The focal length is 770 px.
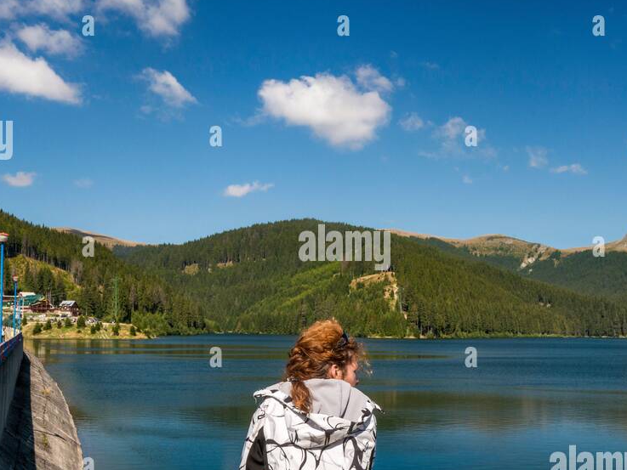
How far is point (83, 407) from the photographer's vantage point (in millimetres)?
56343

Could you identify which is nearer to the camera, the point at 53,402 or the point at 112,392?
the point at 53,402

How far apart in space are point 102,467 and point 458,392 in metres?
40.6

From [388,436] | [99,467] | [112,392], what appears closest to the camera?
[99,467]

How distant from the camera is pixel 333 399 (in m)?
3.41

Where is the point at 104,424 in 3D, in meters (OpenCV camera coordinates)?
(-13.08, 11.89, 48.25)

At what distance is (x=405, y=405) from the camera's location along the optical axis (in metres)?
58.1

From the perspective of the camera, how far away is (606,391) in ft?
231

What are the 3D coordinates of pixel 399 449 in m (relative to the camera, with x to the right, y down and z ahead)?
(4.48, 11.16, 39.47)

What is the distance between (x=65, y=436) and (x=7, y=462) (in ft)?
42.7

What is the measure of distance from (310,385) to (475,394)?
66.1 meters

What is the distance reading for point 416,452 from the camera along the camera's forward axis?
126 ft

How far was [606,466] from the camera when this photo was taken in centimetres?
3571

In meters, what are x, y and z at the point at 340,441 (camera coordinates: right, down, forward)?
(0.12, 0.93, 3.41)

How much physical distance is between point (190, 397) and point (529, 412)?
27.2 meters

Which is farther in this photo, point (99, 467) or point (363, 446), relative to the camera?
point (99, 467)

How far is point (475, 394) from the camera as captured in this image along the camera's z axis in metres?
66.6

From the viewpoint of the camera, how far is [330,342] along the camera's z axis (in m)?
3.61

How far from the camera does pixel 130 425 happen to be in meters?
48.0

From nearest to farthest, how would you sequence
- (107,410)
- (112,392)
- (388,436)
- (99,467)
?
(99,467), (388,436), (107,410), (112,392)

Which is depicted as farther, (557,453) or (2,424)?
(557,453)

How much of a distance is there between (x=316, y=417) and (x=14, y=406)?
38.0m

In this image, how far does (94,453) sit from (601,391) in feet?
163
